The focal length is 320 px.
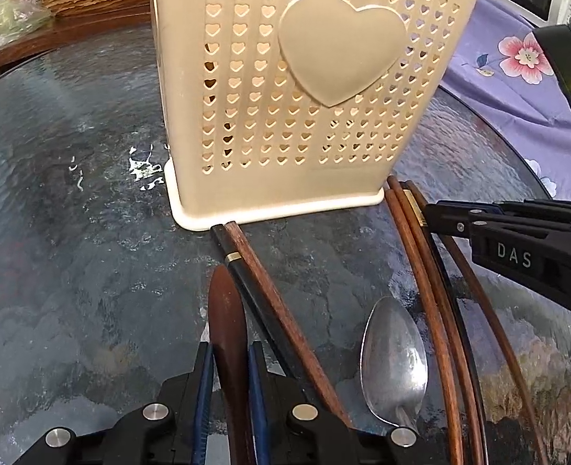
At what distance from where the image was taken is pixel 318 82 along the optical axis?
0.386 feet

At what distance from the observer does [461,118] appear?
0.37 metres

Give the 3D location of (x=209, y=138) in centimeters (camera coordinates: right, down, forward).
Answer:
(-3.0, -3.9, 12.4)

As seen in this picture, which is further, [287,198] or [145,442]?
[287,198]

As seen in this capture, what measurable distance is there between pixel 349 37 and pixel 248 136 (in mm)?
60

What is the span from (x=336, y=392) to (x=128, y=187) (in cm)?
16.0

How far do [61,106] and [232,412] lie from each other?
0.30 metres

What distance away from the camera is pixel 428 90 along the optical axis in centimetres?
14.0

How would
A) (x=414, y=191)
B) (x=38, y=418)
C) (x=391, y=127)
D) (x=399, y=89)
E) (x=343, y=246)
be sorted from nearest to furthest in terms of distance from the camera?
(x=38, y=418) < (x=399, y=89) < (x=391, y=127) < (x=343, y=246) < (x=414, y=191)

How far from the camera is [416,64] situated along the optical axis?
0.13 m

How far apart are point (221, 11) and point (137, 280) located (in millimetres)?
121

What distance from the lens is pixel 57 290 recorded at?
0.414 feet

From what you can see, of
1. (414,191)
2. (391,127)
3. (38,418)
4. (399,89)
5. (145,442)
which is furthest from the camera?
(414,191)

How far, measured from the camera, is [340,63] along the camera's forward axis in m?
0.11

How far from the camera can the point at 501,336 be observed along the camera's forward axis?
15.9cm

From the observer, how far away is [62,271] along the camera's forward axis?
13.3 cm

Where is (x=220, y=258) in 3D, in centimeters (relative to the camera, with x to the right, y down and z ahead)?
(-3.2, 1.3, 15.6)

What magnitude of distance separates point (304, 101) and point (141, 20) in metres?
0.59

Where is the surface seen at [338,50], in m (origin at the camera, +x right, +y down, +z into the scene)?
(0.023, -0.069, 0.108)

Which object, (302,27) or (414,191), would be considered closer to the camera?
(302,27)

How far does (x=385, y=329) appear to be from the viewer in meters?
0.13

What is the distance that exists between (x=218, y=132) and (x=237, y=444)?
0.12 m

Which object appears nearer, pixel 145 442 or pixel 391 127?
pixel 145 442
